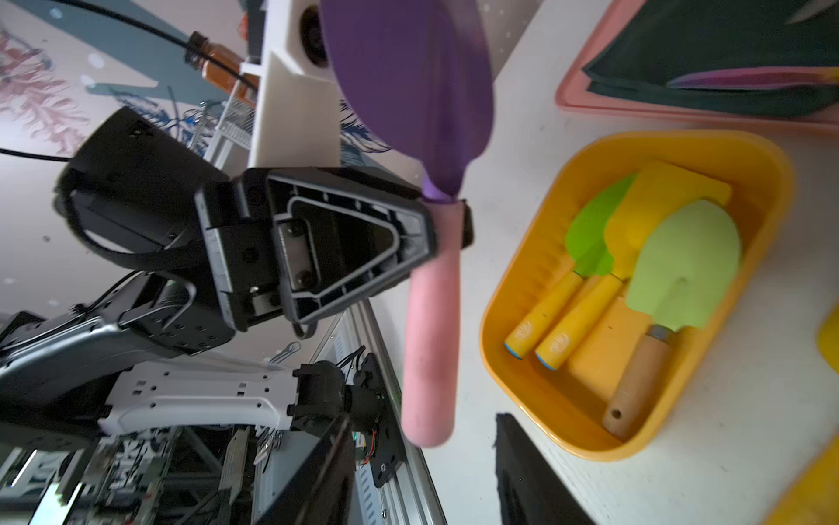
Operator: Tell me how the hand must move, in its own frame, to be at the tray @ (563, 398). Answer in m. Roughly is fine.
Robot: right by 0.13 m / down by 0.14 m / forward by 0.13 m
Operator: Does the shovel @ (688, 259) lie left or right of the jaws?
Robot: right
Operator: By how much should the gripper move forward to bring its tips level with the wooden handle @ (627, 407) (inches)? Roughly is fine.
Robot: 4 in
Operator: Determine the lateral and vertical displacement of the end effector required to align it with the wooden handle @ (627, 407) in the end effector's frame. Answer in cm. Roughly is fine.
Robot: right by 16 cm / down by 11 cm
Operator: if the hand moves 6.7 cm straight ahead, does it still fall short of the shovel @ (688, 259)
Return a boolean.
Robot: true
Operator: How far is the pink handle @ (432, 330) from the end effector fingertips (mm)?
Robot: 29 mm
